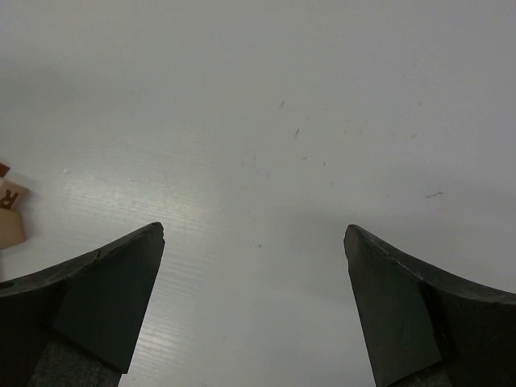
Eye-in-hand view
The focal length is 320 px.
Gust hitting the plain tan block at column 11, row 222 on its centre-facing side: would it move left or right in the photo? left
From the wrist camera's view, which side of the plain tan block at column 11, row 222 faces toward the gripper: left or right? right
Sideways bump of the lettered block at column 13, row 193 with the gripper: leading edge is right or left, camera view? left
